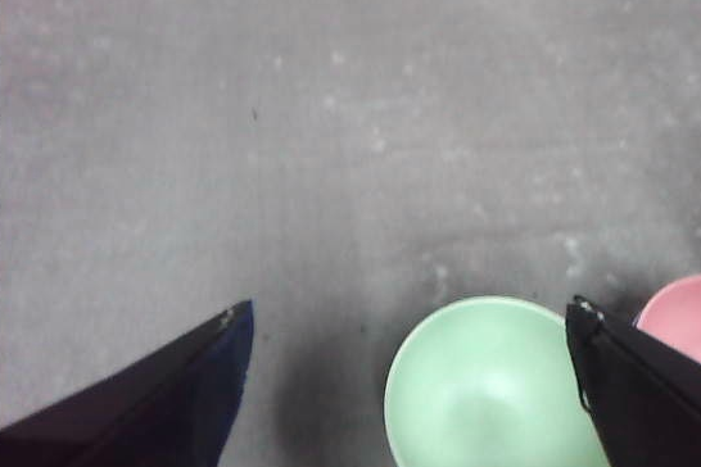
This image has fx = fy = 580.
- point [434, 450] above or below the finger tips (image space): below
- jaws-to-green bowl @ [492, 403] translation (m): 0.058 to the right, 0.213 down, 0.228 forward
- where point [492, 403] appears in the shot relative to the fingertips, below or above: below
